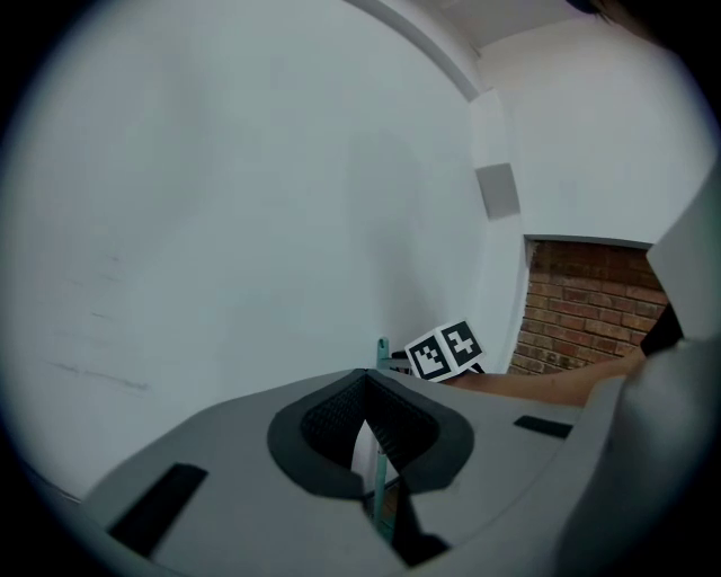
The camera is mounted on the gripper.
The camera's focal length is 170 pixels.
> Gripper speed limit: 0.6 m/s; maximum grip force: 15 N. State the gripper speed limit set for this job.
The gripper speed limit is 0.6 m/s.
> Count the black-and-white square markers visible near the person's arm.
Two markers
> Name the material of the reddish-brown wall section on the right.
Brick
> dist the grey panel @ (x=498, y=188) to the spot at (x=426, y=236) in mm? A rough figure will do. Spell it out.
Four hundred fifty-two millimetres.
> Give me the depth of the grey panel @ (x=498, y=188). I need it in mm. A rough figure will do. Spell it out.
Four hundred ninety-four millimetres.
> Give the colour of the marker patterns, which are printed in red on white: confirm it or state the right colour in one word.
Black
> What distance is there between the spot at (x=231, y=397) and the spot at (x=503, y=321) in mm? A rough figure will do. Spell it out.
Eight hundred thirty-seven millimetres.
